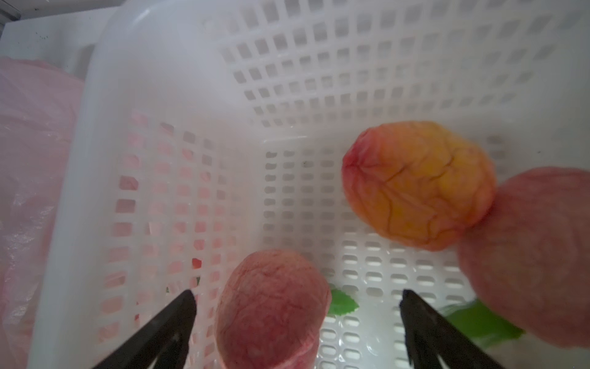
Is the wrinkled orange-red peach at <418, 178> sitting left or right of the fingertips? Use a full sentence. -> In this image, the wrinkled orange-red peach at <418, 178> sits on the gripper's right.
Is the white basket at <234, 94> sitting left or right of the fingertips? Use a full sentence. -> In this image, the white basket sits on the gripper's left.
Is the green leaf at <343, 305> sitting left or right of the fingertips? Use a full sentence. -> In this image, the green leaf at <343, 305> sits on the gripper's right.
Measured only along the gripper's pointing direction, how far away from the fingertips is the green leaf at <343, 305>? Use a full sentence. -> Along the tool axis, the green leaf at <343, 305> sits beyond the tool tip by 31mm.
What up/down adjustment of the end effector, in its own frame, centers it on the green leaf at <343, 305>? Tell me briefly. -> It's 48mm down in the gripper's frame.
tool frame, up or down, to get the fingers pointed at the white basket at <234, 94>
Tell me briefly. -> Move the gripper up.
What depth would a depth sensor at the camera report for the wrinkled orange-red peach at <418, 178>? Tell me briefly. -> The depth at the wrinkled orange-red peach at <418, 178> is 90mm.
